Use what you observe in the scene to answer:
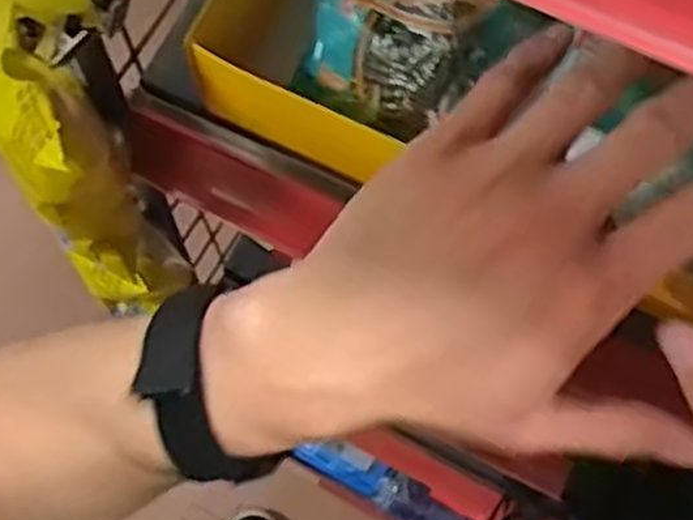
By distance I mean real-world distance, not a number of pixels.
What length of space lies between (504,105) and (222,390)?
13.2 centimetres

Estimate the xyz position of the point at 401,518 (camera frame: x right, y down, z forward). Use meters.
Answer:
(0.072, 0.345, 1.242)

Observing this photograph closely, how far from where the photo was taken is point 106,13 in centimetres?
33.5

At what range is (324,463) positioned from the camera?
3.962 feet

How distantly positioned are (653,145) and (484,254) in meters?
0.064

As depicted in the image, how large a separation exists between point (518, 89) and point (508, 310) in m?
0.081

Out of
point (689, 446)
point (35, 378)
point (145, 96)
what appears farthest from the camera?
point (145, 96)

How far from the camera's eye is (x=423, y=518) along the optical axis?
48.03 inches

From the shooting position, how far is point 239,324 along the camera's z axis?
29.7 centimetres

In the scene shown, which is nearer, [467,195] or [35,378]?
[467,195]

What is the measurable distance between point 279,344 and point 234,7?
15.7 cm

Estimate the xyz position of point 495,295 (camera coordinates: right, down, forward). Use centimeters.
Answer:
(4.4, 1.1, 28.1)

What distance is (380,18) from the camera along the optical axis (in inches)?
14.65

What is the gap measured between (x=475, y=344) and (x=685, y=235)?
74 mm

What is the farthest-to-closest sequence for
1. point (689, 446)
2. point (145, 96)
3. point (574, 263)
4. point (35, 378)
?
point (145, 96), point (35, 378), point (689, 446), point (574, 263)

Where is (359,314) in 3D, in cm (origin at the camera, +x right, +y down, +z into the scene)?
(0.4, 1.6, 28.1)

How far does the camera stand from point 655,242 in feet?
0.958

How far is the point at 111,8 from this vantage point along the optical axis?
1.111 feet

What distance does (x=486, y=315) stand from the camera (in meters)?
0.281

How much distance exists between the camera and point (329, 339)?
281 millimetres

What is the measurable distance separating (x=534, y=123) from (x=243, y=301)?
0.108 metres

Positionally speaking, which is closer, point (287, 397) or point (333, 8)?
point (287, 397)
